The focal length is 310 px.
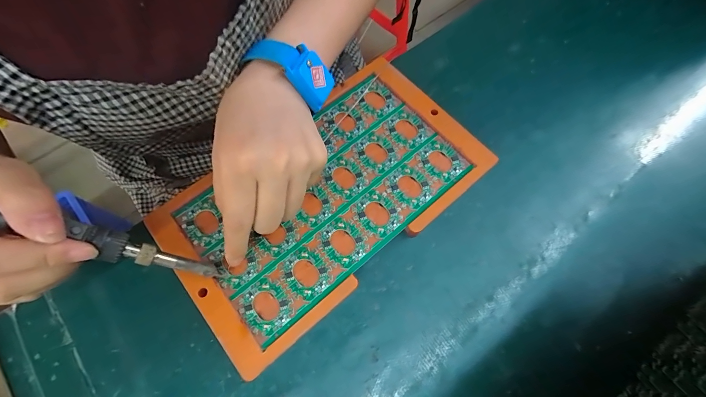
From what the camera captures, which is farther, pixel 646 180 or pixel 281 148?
pixel 646 180

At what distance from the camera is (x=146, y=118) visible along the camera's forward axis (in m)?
0.21

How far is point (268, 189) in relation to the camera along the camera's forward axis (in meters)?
0.18

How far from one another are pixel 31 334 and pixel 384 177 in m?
0.28

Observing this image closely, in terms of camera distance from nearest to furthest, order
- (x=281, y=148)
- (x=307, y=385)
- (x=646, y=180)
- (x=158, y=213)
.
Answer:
(x=281, y=148) < (x=307, y=385) < (x=158, y=213) < (x=646, y=180)

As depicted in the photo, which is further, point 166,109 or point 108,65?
point 166,109

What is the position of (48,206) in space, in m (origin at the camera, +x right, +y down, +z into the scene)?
(-0.156, 0.004, 0.155)

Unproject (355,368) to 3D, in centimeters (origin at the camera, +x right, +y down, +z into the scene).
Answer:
(0.1, 11.5, 20.7)

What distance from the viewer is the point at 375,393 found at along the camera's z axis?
20.1 centimetres

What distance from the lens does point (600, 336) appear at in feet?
0.70

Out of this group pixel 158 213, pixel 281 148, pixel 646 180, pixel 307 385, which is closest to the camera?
pixel 281 148

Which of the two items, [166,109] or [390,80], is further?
[390,80]

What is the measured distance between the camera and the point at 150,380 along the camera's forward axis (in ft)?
0.66

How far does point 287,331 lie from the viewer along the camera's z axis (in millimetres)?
203

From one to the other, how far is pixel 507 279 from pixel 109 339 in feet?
0.94

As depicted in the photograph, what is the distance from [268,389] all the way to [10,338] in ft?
0.61

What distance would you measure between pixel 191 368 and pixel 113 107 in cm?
18.0

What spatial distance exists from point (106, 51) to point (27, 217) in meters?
0.11

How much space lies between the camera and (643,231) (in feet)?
0.80

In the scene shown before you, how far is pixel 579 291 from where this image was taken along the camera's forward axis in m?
0.23

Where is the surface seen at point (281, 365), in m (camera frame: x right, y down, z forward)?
(-0.049, 0.113, 0.206)

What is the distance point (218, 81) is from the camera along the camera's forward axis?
20.0cm

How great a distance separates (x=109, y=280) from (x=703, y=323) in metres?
0.40
